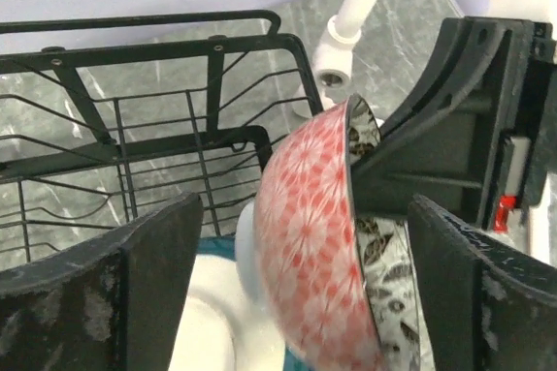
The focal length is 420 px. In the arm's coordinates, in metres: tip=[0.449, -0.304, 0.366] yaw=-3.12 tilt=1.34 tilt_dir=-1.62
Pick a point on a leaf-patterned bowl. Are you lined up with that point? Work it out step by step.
Leaf-patterned bowl: pixel (335, 265)
Going straight down, the gripper lands at: (303, 200)
Error right in the picture: about 0.002 m
Error up in the picture: about -0.027 m
Picture right, in the arm's axes = (cos(yaw), sin(yaw)) = (cos(-3.12), sin(-3.12)) = (-1.000, -0.022)
Picture up, in the arm's axes = (-sin(yaw), cos(yaw)) = (0.022, -1.000)
Move = error right * picture right + error up * picture up = 0.002 * (-1.000, -0.022) + (-0.027) * (0.022, -1.000) = (-0.003, 0.027) m
Goal = tip + move = (0.449, -0.304) + (-0.003, 0.027) = (0.446, -0.277) m
Length of the move = sqrt((-0.003)^2 + 0.027^2) = 0.027 m
Lined up (within 0.02 m)? 0.027 >= 0.02, so no
